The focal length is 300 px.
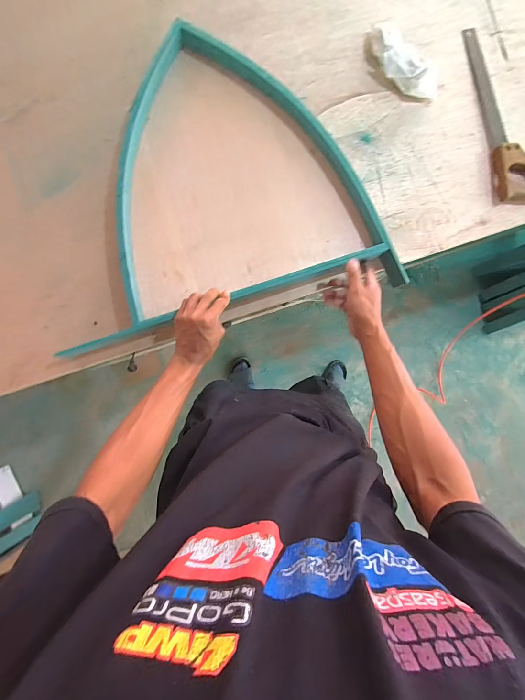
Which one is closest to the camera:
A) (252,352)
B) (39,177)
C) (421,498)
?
(421,498)

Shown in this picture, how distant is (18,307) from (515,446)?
2.008 metres

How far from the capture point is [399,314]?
57.81 inches

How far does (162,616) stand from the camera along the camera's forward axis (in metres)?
0.183

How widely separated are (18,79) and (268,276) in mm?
576

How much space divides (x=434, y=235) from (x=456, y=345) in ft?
3.426

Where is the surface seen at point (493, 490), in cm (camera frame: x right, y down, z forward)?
(108.8, 66.3, 141.4)

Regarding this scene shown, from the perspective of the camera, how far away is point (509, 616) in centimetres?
19.6

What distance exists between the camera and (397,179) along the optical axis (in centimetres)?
61.9

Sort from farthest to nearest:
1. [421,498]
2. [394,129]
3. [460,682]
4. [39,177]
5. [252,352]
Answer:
1. [252,352]
2. [394,129]
3. [39,177]
4. [421,498]
5. [460,682]

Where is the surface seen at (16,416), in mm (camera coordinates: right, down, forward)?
(-1056, 286, 1287)

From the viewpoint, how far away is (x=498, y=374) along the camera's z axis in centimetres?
148.5

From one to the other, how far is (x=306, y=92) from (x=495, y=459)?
1698 mm

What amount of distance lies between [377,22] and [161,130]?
19.39 inches

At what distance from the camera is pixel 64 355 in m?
0.515

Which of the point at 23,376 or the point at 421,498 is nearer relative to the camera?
the point at 421,498

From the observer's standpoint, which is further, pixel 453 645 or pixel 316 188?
pixel 316 188

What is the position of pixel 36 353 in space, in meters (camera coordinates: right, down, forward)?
(-0.430, 0.006, 0.570)

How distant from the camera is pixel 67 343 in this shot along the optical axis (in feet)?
1.886

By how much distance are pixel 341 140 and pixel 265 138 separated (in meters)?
0.163

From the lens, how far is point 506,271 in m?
1.284

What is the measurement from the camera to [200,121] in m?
0.562

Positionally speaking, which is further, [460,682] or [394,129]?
[394,129]
